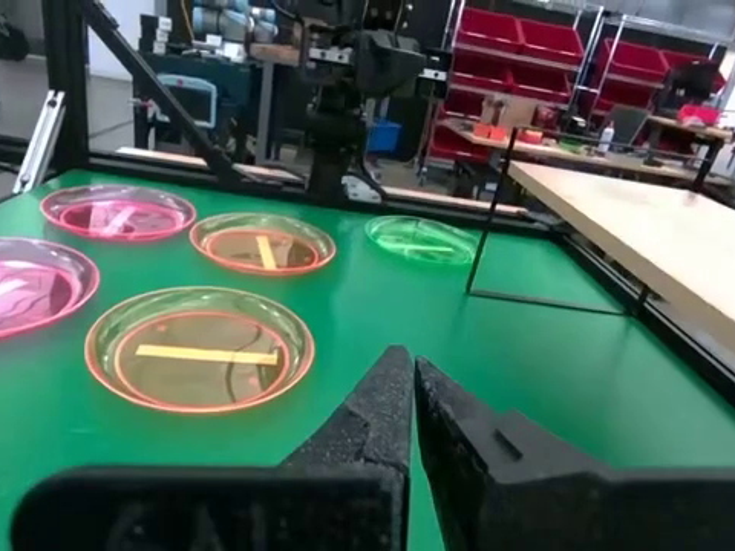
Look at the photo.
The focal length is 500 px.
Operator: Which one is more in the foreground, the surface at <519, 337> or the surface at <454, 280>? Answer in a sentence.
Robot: The surface at <519, 337> is the nearer one.
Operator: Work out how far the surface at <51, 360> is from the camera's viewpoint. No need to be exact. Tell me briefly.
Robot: Depth: 319 millimetres.
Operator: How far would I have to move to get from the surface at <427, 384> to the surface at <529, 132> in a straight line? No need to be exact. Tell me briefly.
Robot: Close to 3274 millimetres.
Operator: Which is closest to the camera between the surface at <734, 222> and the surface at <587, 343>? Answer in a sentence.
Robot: The surface at <734, 222> is nearer the lens.
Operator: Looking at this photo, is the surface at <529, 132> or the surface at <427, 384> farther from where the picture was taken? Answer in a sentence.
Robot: It's the surface at <529, 132>.
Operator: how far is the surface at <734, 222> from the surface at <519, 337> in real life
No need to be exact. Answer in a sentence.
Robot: My estimate is 193 millimetres.
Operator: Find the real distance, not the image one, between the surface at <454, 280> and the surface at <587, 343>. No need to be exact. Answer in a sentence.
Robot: My estimate is 152 millimetres.
